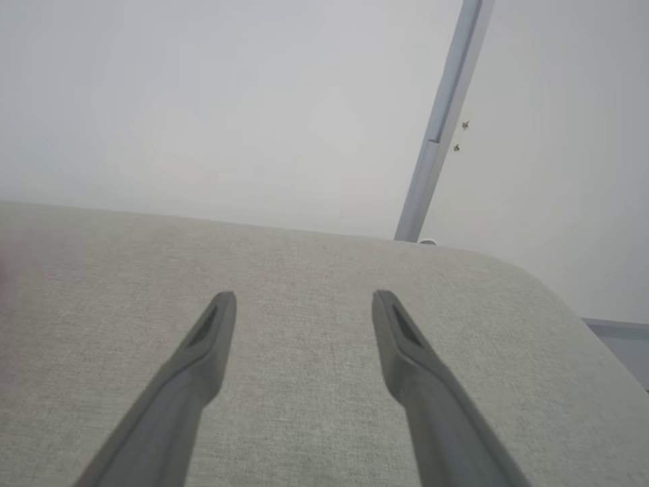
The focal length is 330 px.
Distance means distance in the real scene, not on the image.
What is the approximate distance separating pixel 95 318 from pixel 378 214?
476 mm

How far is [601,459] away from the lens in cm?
21.4

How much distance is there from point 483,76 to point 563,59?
0.12m

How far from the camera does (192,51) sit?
448 mm

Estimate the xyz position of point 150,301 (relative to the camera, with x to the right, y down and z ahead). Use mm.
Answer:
(-136, 46, 250)

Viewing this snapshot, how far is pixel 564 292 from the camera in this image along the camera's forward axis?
30.96 inches

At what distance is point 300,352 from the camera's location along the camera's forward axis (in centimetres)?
23.6

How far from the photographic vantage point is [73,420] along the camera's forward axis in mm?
167

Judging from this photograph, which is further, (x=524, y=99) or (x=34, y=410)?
(x=524, y=99)

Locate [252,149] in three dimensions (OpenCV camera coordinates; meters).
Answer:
(-0.116, -0.150, 0.527)

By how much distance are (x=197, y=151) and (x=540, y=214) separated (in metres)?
0.65

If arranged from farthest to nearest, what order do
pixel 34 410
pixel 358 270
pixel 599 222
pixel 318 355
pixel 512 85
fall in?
pixel 599 222, pixel 512 85, pixel 358 270, pixel 318 355, pixel 34 410

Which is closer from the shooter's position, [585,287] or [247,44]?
[247,44]

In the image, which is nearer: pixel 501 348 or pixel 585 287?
pixel 501 348

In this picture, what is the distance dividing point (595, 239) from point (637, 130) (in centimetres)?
22.1

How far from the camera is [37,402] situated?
0.555 feet

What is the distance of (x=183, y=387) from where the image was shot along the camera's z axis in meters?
0.07

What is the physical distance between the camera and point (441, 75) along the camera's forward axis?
0.50 m

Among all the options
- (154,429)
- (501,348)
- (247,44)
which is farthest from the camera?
(247,44)

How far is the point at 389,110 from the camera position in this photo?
519mm

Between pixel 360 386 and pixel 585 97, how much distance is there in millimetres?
627

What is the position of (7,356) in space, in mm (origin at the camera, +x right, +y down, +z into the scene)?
(-198, 71, 186)

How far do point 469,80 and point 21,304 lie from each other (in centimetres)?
62.0
